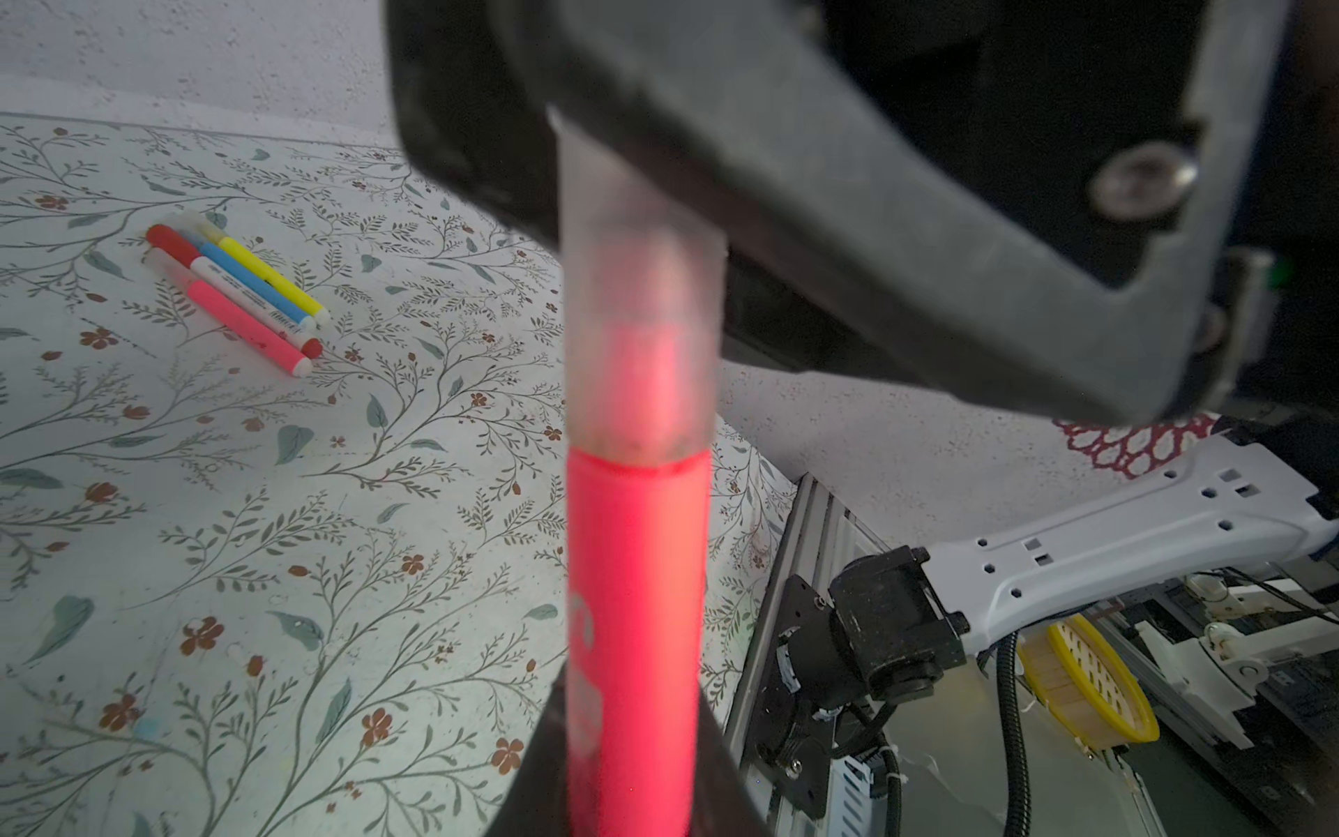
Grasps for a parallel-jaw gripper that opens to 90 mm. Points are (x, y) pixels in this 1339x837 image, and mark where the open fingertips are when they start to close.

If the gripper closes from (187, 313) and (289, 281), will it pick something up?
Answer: Yes

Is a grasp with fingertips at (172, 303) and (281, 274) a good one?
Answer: Yes

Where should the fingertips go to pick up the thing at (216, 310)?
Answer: [[185, 317], [293, 280]]

